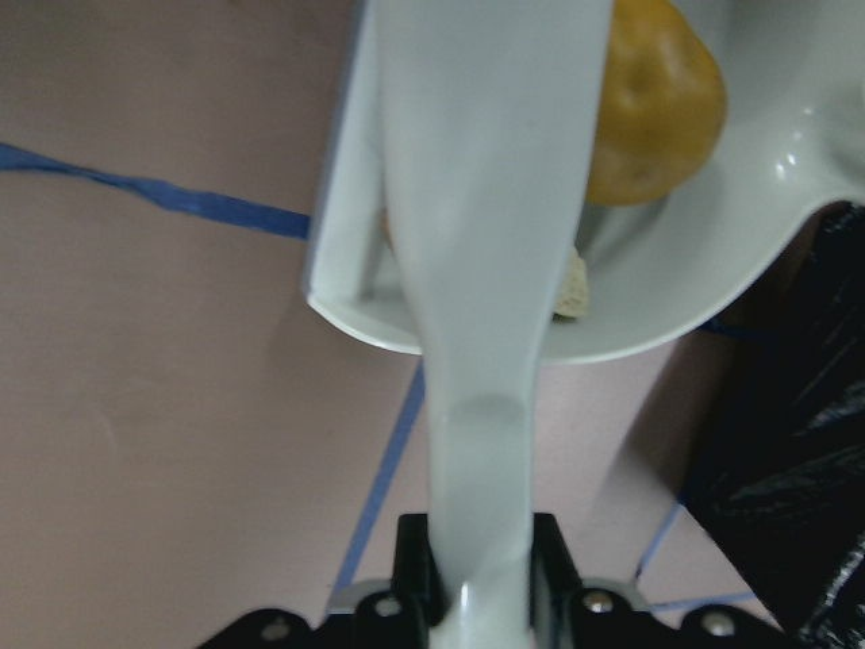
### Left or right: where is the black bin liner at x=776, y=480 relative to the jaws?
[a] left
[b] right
[b]

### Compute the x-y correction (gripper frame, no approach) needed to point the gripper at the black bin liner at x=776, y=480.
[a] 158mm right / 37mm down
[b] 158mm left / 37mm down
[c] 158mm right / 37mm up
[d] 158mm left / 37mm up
[a]

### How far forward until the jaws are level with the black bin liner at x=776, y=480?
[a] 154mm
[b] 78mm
[a]

